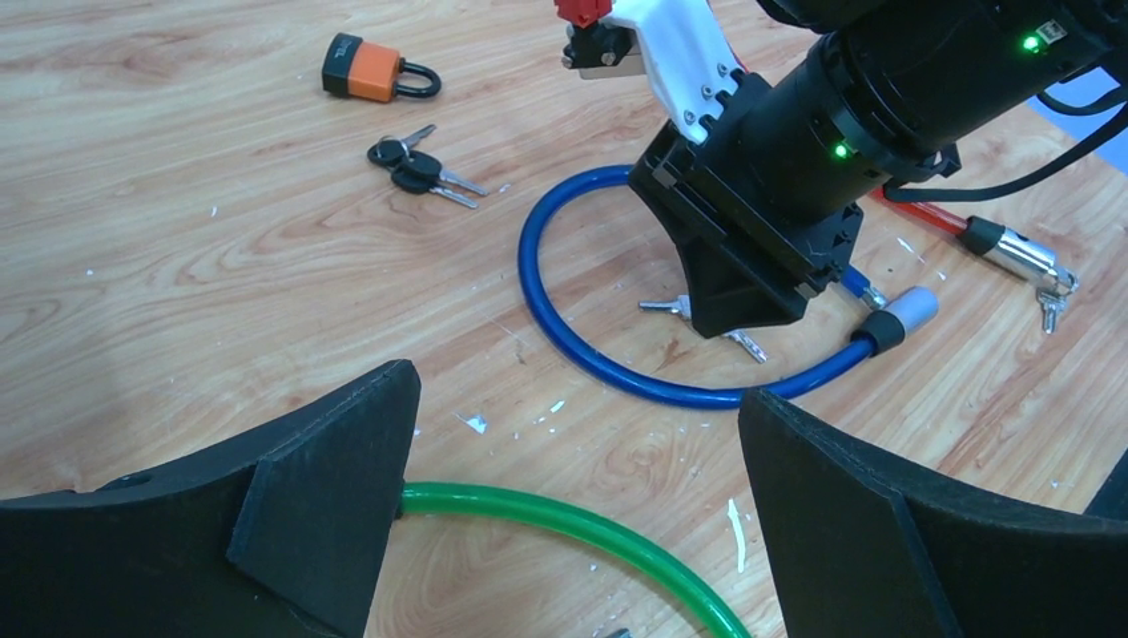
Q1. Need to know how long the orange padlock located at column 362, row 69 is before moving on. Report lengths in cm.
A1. Roughly 7.3 centimeters

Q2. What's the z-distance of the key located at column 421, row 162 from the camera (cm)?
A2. Roughly 34.9 centimeters

